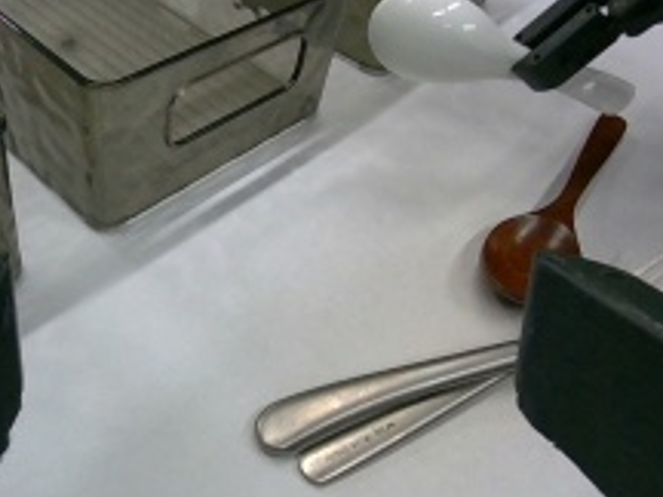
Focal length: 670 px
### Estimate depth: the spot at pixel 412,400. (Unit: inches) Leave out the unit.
10.1

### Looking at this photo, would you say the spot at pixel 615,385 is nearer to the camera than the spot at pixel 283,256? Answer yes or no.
Yes.

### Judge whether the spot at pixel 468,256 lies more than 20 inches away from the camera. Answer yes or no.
No.

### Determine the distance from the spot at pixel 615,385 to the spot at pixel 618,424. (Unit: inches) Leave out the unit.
0.2

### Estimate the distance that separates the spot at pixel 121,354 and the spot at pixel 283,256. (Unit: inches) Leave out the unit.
3.3

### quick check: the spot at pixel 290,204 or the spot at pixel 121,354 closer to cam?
spot at pixel 121,354

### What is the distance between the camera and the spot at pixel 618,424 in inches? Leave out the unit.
3.3

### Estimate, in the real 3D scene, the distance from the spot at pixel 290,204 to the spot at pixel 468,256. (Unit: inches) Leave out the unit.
3.3

